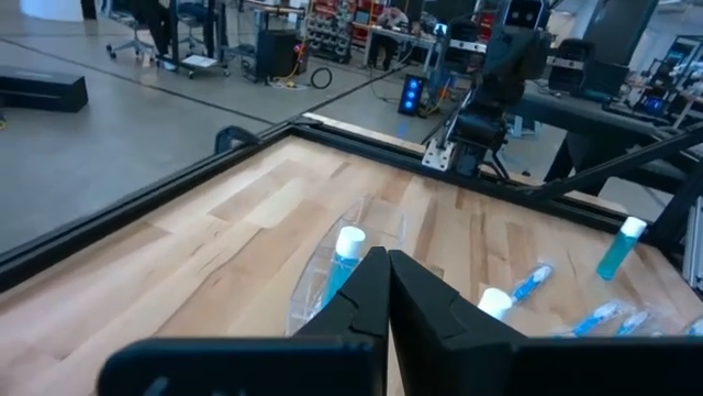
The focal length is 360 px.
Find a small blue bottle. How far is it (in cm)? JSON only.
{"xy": [631, 231], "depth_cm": 44.2}
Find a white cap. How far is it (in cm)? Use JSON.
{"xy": [349, 240], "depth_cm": 28.2}
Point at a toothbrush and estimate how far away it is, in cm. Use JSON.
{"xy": [531, 284], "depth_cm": 42.0}
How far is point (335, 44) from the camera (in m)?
4.046
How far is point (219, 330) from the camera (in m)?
0.274
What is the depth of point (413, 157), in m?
0.688
